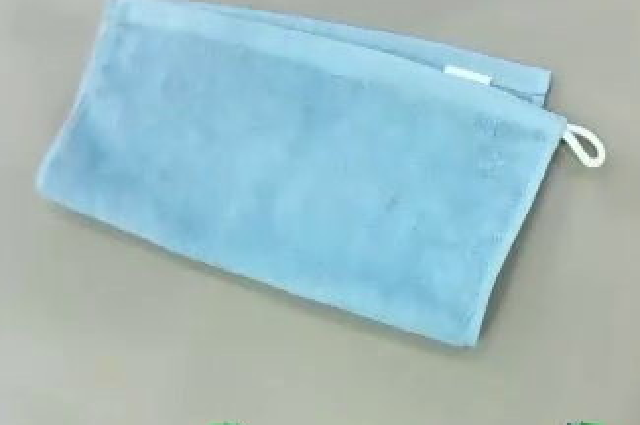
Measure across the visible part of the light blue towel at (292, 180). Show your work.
Physical size ≈ 18.0 cm
Endpoints: (261, 279), (341, 26)
Size in the image = √((341 - 261)² + (279 - 26)²) = 265 px
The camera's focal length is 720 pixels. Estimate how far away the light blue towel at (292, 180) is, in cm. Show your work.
Distance = focal length × physical size / size in the image = 720 × 18.0 / 265 = 48.9 cm
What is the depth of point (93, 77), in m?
0.512
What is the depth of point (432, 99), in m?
0.441
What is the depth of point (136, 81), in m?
0.501
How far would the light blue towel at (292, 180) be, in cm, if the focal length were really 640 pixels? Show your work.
Distance = focal length × physical size / size in the image = 640 × 18.0 / 265 = 43.5 cm
